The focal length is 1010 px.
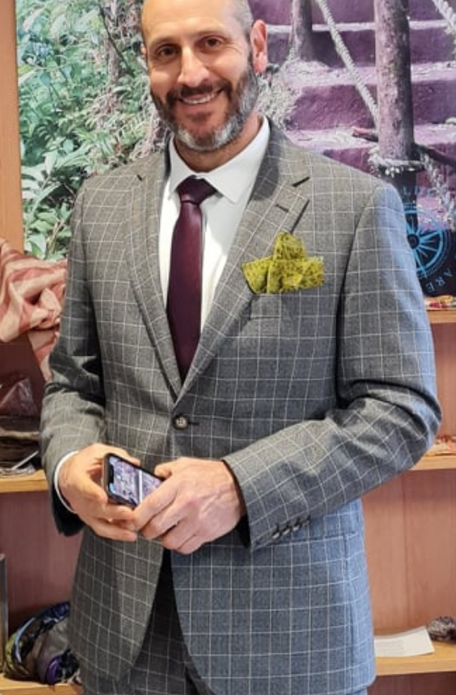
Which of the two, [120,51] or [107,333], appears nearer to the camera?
[107,333]

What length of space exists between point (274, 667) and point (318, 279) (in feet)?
1.79

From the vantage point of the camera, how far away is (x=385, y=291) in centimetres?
139

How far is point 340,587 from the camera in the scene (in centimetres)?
143

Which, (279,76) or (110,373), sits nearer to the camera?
(110,373)

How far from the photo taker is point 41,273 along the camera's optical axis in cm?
211

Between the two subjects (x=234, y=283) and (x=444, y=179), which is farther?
(x=444, y=179)

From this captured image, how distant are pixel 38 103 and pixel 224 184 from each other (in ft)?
2.83

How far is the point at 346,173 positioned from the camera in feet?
4.87

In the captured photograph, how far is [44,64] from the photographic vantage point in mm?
2209

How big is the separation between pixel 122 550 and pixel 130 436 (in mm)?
166

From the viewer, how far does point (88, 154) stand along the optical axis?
2.23 m

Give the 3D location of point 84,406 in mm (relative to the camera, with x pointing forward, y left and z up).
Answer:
(1554, 220, -91)

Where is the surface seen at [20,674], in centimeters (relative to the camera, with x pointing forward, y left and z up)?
(215, 44, -70)

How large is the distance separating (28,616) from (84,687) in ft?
2.68

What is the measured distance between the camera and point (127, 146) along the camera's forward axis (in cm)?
224

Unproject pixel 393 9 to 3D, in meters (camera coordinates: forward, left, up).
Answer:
(2.24, -0.37, 0.75)

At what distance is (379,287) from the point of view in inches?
55.0

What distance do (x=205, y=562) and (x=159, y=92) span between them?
27.0 inches

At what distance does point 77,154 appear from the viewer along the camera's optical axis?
2231 millimetres

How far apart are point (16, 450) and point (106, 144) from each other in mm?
698
